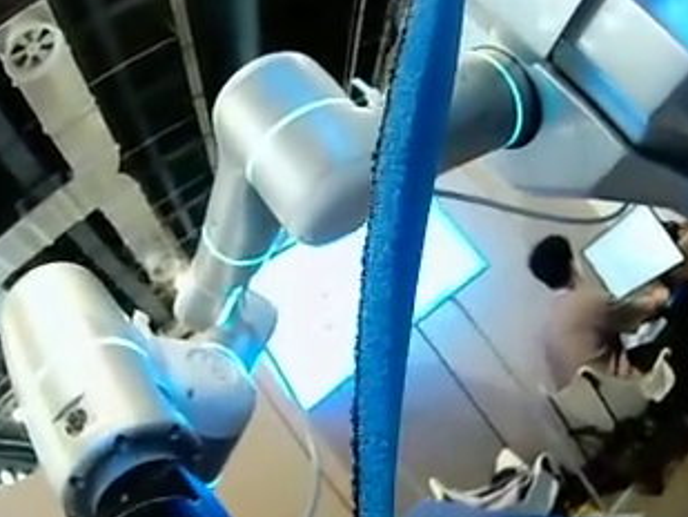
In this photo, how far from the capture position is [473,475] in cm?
192.2

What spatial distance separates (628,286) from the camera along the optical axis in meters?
2.203

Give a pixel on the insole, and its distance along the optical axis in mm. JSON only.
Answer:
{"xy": [390, 268], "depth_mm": 73}

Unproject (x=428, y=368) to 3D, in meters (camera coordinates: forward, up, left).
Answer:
(2.043, -0.489, -0.379)

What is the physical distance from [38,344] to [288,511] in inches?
86.01

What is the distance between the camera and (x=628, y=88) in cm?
31.3

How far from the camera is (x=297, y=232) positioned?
0.409 meters

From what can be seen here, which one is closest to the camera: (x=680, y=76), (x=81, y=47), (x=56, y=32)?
(x=680, y=76)

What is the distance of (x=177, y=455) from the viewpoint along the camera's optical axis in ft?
0.775

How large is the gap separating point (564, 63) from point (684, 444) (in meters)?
2.010

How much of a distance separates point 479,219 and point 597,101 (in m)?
1.829

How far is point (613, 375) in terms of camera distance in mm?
1638

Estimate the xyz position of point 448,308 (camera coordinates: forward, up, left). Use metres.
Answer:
(2.031, -0.214, -0.459)

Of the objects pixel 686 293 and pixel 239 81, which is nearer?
pixel 239 81

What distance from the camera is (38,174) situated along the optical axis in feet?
12.853

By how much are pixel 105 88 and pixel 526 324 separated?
158.97 inches

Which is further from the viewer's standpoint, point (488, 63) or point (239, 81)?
point (488, 63)

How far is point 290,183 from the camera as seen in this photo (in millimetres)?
401
